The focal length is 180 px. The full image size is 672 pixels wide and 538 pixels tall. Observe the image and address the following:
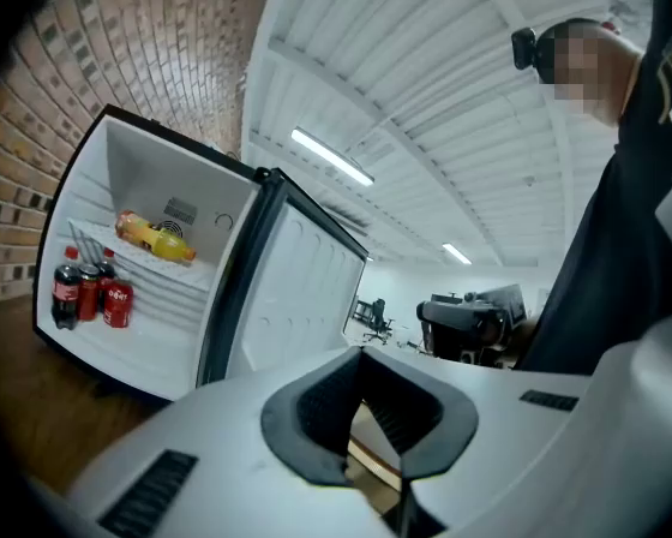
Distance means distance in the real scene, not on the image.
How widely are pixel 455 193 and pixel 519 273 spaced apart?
3.093 m

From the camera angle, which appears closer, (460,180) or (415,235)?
(460,180)

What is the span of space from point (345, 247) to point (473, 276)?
5075 mm

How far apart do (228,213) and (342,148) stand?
2451 mm

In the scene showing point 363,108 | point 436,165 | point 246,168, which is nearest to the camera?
point 246,168

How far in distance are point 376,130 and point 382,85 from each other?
457 mm

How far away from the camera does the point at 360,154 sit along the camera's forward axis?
228.0 centimetres

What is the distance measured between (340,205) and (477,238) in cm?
318.0

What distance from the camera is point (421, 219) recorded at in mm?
3385

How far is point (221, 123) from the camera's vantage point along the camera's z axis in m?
1.274

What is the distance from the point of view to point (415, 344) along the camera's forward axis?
15.127 feet

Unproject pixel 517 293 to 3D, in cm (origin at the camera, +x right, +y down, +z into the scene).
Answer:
(27.9, 4.5, 20.2)

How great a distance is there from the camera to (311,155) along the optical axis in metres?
2.683

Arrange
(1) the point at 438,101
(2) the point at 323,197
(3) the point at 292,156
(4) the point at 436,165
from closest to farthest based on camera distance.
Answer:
(1) the point at 438,101 < (4) the point at 436,165 < (3) the point at 292,156 < (2) the point at 323,197

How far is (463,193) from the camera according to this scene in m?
2.175

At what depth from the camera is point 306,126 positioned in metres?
2.065

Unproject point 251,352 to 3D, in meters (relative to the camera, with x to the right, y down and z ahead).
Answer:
(-0.148, 0.145, 0.293)

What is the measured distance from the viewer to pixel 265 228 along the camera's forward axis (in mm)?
261

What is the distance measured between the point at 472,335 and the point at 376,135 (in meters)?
2.403

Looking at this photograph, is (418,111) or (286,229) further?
(418,111)

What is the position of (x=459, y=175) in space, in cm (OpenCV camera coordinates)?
(163.1, -124.0, 190.7)

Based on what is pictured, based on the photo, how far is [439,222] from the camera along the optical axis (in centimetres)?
322.4
